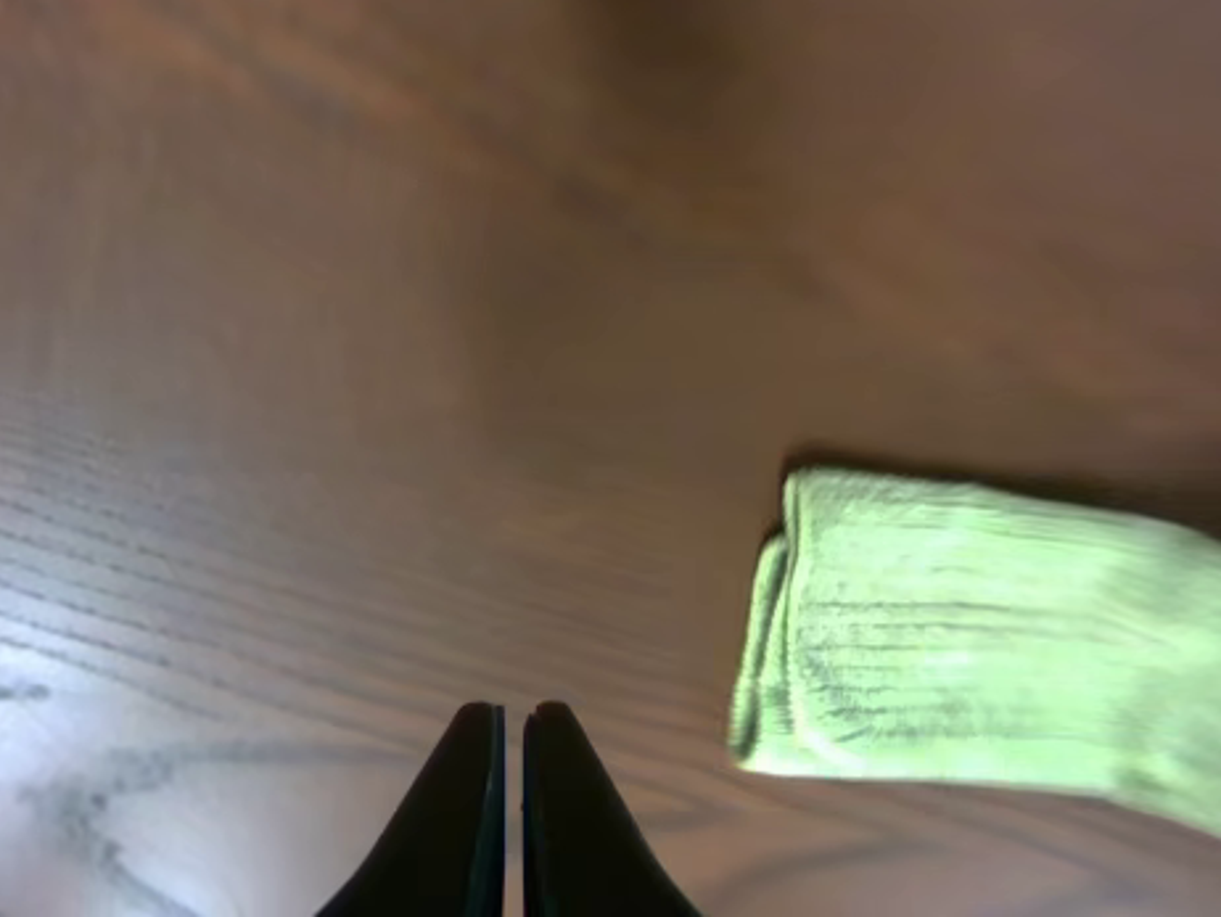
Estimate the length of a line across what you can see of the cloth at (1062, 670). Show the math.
Physical size ≈ 11.4 cm
Opposite edges: (1040, 789), (1092, 511)
Apparent size = √((1092 − 1040)² + (789 − 511)²) = 283 px
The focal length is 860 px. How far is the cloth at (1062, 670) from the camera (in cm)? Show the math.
Depth = focal length × physical size / apparent size = 860 × 11.4 / 283 = 34.6 cm
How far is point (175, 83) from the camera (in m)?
0.249
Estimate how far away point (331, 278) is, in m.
0.263
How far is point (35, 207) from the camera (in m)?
0.242
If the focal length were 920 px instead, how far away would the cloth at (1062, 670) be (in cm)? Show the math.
Depth = focal length × physical size / apparent size = 920 × 11.4 / 283 = 37.1 cm
